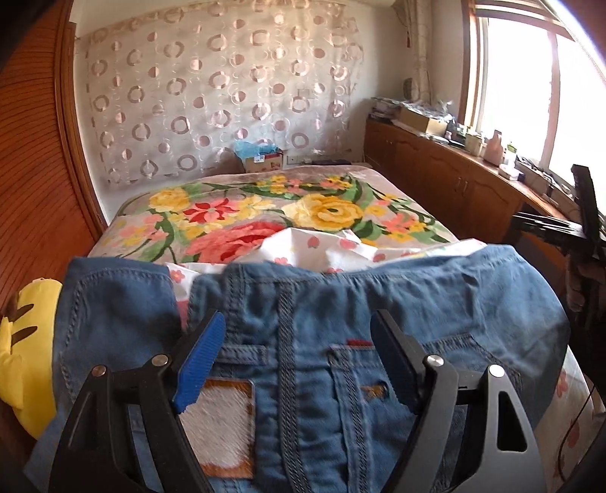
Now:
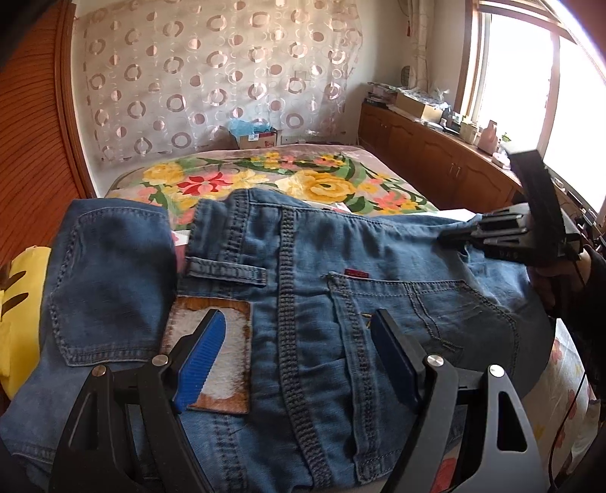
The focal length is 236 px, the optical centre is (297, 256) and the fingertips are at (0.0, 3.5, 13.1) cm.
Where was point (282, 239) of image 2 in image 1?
[281, 316]
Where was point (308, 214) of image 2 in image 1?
[307, 284]
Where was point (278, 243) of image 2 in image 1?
[277, 320]
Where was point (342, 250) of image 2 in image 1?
[346, 315]
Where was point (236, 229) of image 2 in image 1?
[232, 310]
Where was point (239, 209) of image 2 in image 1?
[234, 290]
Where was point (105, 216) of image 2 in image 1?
[106, 279]
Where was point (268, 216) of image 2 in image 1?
[265, 293]
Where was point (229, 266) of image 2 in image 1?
[228, 348]
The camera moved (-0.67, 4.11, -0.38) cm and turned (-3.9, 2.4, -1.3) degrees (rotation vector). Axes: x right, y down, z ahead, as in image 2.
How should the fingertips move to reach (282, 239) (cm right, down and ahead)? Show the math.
Match in image 1: (281, 316)
Lens distortion: small
Corrected for the turn = (281, 316) rotated by (3.9, -2.4, 1.3) degrees = (270, 299)
Disparity in y = 299 - 239 = 60 px
Pixels from centre = 299 - 256 = 43 px
Depth = (focal length * move down - pixels from centre * move ahead) / disparity = (236 * 4.11 - 43 * (-0.38)) / 60 = (969.96 - (-16.34)) / 60 = 986.3 / 60 = 16.4 cm
Right of the camera = (x - centre x) * depth / focal length = (282 - 297) * 16.4 / 236 = -1.0 cm
Down from the camera = (y - centre y) * depth / focal length = (239 - 256) * 16.4 / 236 = -1.2 cm
Offset = (right, down, depth) - fingertips = (-1.0, -1.2, 16.4) - (0.0, 3.5, 13.1) = (-1.0, -4.7, 3.3) cm
Would closing now pinch that exact spot? no
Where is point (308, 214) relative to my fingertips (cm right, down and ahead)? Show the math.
Match in image 1: (307, 284)
Lens distortion: small
Corrected for the turn = (307, 284) rotated by (3.9, -2.4, 1.3) degrees = (297, 268)
Disparity in y = 268 - 214 = 54 px
Pixels from centre = 268 - 256 = 12 px
Depth = (focal length * move down - pixels from centre * move ahead) / disparity = (236 * 4.11 - 12 * (-0.38)) / 54 = (969.96 - (-4.56)) / 54 = 974.52 / 54 = 18.0 cm
Right of the camera = (x - centre x) * depth / focal length = (308 - 297) * 18.0 / 236 = 0.8 cm
Down from the camera = (y - centre y) * depth / focal length = (214 - 256) * 18.0 / 236 = -3.2 cm
Offset = (right, down, depth) - fingertips = (0.8, -3.2, 18.0) - (0.0, 3.5, 13.1) = (0.8, -6.7, 4.9) cm
Would closing now pinch that exact spot? no
